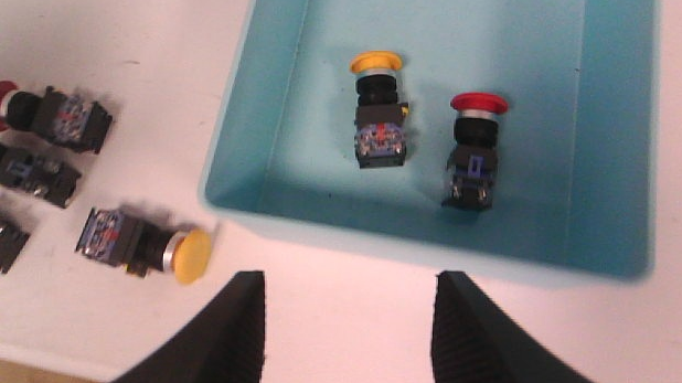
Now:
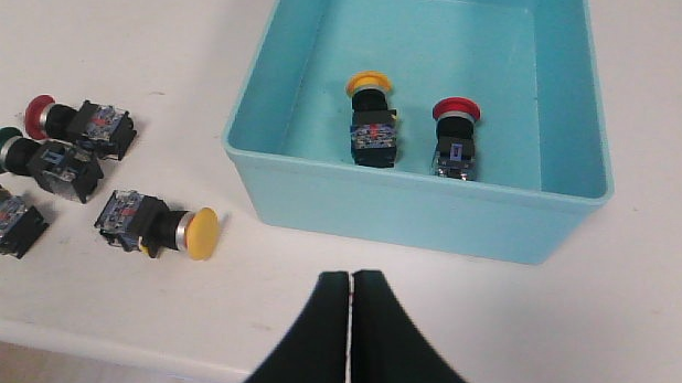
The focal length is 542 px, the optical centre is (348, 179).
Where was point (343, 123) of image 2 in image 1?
[347, 105]
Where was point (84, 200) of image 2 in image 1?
[63, 205]
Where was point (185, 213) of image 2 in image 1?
[173, 235]
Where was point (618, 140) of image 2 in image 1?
[668, 128]
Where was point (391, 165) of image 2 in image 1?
[400, 165]
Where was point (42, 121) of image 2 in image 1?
[3, 113]
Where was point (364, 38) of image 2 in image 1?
out of view
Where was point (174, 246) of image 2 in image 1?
[162, 271]
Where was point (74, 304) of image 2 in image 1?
[67, 326]
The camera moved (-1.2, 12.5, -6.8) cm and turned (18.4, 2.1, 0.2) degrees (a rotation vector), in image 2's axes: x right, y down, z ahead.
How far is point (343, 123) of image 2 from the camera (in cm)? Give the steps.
Same point in image 1: (347, 105)
Lens distortion: small
Without the rotation = (347, 105) rotated by (-18.4, -2.1, -0.2) degrees = (327, 281)
Disparity in y = 281 − 123 = 158 px
Pixels from centre = 281 − 179 = 102 px
Depth = (focal length × move down − pixels from centre × move ahead) ÷ disparity = (542 × 12.5 − 102 × (-6.8)) ÷ 158 = (6775 − (-693.6)) ÷ 158 = 7468.6 ÷ 158 = 47.3 cm
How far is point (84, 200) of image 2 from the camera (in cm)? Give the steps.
Same point in image 1: (63, 205)
Lens distortion: small
Without the rotation = (63, 205) rotated by (-18.4, -2.1, -0.2) degrees = (16, 392)
Disparity in y = 392 − 200 = 192 px
Pixels from centre = 392 − 179 = 213 px
Depth = (focal length × move down − pixels from centre × move ahead) ÷ disparity = (542 × 12.5 − 213 × (-6.8)) ÷ 192 = (6775 − (-1448.4)) ÷ 192 = 8223.4 ÷ 192 = 42.8 cm
